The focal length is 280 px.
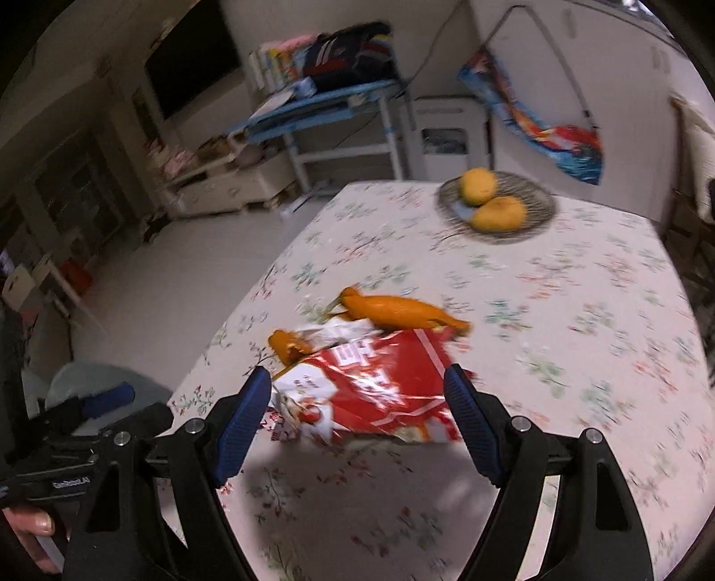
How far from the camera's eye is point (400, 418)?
0.459 feet

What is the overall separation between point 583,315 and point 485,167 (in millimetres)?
1025

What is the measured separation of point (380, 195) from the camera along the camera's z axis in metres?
0.371

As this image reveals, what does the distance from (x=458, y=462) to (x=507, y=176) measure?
34.9 cm

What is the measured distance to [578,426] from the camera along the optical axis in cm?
12.0

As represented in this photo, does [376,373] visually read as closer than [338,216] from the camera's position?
Yes

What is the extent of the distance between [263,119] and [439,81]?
31.84 inches

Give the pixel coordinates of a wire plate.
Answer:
(536, 219)

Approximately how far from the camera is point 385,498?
130mm

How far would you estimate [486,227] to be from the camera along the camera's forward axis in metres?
0.262

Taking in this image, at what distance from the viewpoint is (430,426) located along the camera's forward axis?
5.43 inches

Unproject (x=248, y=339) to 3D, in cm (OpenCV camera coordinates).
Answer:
(-10.3, 3.7, 24.3)

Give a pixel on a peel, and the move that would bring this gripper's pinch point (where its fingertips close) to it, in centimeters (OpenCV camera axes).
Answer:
[393,310], offset (2.4, -3.0, 5.6)

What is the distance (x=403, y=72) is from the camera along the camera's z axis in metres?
0.948

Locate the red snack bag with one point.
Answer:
[370, 384]

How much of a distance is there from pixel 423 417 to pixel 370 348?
0.176 ft

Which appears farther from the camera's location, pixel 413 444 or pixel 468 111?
pixel 468 111

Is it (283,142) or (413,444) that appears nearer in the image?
(413,444)

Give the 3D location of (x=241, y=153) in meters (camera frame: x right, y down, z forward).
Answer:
(-0.657, -0.835, 1.299)

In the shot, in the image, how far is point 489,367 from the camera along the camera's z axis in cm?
17.2
